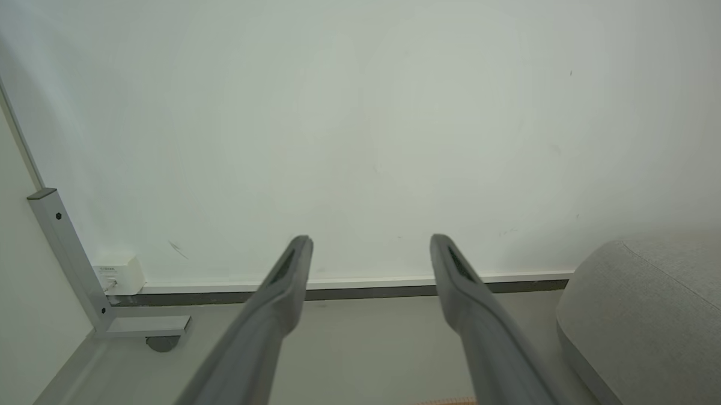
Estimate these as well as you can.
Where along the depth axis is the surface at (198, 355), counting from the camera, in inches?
24.7 inches
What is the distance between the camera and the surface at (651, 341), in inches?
16.2 inches
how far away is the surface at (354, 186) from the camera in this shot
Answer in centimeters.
67.7 centimeters
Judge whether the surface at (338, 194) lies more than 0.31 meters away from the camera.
yep
